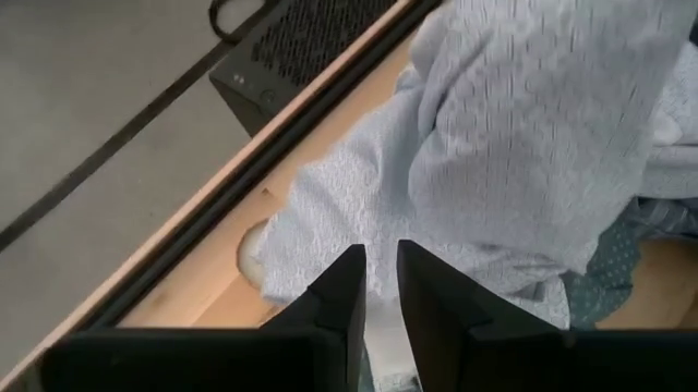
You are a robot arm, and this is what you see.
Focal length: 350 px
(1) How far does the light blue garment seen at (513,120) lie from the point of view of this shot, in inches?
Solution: 5.3
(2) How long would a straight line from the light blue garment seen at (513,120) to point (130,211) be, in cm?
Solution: 132.9
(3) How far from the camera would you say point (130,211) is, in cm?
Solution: 118.5
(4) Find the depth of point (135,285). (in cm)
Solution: 31.5
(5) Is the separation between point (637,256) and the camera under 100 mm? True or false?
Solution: false
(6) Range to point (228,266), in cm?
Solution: 32.5
